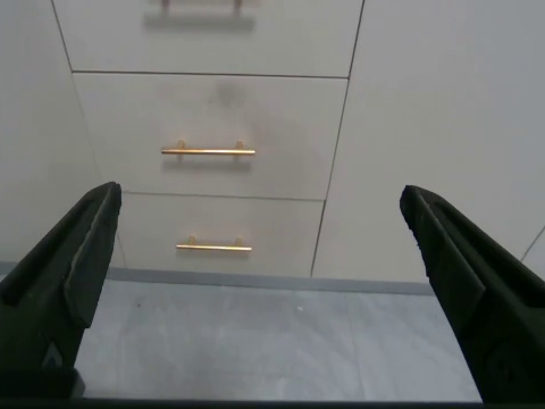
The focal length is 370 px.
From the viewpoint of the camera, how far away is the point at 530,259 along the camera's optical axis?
81.6 centimetres

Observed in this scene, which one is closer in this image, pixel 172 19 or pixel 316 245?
pixel 172 19

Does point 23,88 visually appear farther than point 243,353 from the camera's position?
No

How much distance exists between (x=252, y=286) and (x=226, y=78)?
20.58 inches

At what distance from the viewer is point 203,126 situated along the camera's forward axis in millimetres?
569

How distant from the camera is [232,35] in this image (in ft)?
1.614

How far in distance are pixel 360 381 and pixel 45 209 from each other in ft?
2.298

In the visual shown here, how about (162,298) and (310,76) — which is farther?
(162,298)

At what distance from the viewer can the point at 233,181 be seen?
634 millimetres

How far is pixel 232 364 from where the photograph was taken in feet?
2.460

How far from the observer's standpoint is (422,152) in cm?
61.7

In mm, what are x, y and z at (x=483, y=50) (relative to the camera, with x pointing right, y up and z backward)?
(278, 205, -523)

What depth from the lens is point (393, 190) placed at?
2.171ft

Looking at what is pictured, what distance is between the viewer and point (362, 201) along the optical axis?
0.672m

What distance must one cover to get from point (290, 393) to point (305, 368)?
5.9cm

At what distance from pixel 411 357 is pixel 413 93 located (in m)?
0.549

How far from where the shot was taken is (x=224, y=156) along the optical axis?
60.4cm

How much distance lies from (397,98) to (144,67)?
0.365m

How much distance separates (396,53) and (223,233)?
41.4 centimetres

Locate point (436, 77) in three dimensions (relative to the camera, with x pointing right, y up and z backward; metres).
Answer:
(0.226, 0.176, -0.542)

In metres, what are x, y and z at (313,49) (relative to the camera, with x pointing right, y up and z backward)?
(0.054, 0.208, -0.508)
